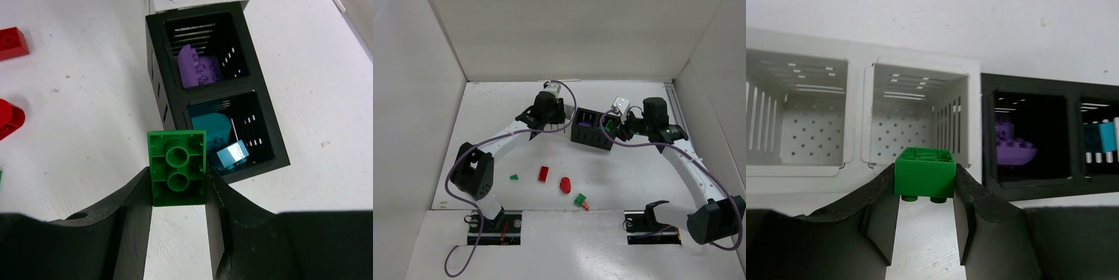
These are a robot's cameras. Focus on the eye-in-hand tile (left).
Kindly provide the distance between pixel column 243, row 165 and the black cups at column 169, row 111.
That's roughly 3.9 inches.
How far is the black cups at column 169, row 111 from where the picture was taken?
Estimated at 9.4 inches.
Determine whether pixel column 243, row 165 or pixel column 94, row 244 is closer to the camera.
Pixel column 94, row 244 is closer to the camera.
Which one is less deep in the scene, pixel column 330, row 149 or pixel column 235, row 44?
Pixel column 235, row 44 is the nearer one.
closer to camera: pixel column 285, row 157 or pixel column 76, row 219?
Pixel column 76, row 219 sits closer.
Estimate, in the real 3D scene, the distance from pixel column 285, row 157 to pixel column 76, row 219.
Approximately 8.6 inches.
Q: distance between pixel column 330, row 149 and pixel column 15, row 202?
Approximately 19.5 inches.
